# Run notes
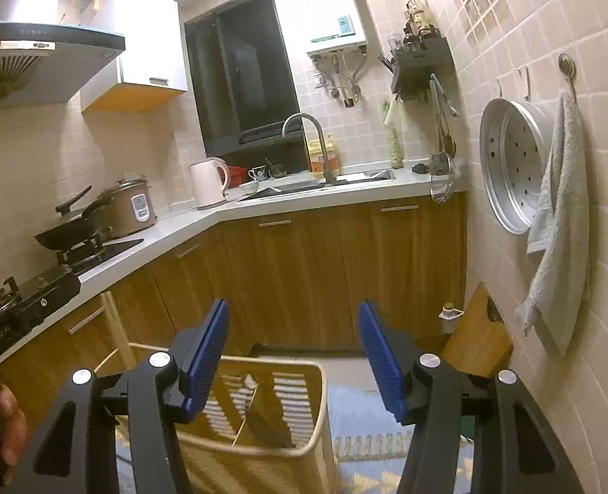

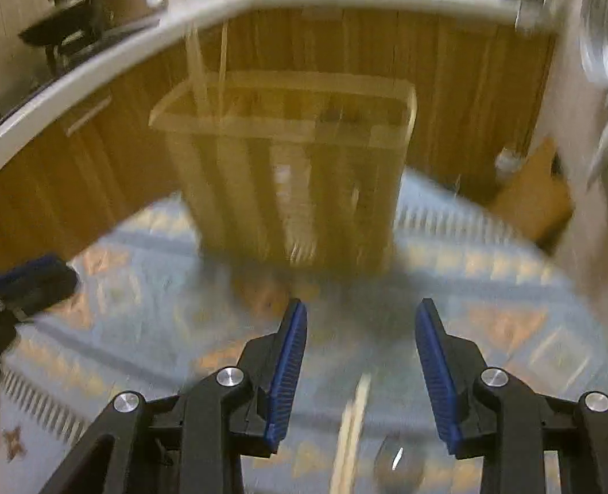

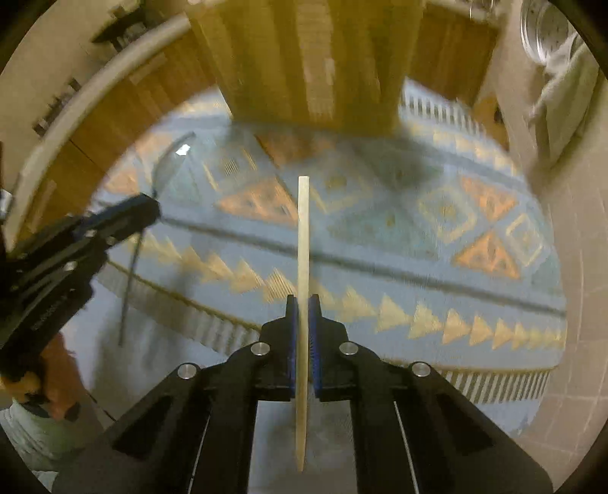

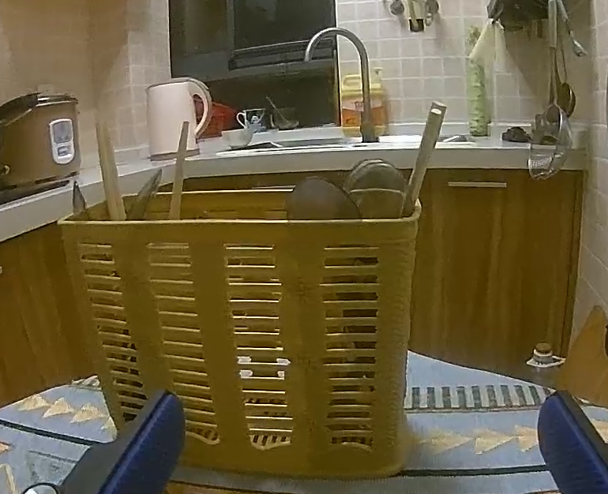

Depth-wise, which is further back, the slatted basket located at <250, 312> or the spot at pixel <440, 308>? spot at pixel <440, 308>
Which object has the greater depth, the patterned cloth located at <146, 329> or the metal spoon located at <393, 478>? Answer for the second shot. patterned cloth
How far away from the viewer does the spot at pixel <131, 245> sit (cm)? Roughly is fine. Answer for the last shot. 23
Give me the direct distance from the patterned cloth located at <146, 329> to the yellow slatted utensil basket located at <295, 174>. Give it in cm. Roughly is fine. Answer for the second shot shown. 20
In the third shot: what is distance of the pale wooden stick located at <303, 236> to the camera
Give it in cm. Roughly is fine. 14
